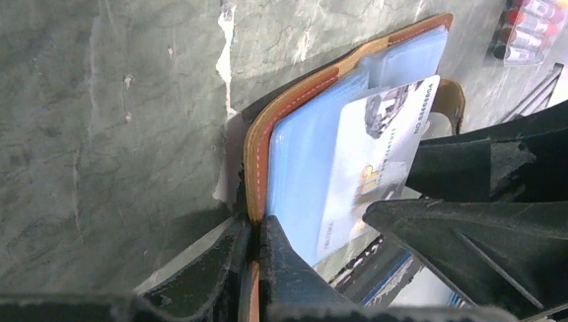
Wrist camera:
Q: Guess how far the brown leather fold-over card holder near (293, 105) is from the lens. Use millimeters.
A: The depth is 142 mm.
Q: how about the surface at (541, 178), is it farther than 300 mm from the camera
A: No.
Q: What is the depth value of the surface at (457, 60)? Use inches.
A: About 10.7 in from the camera.
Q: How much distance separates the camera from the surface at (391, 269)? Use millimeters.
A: About 349 mm from the camera.
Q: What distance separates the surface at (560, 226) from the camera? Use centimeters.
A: It's roughly 15.2 cm from the lens.
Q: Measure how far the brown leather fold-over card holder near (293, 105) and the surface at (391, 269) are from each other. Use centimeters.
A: 24.8 cm
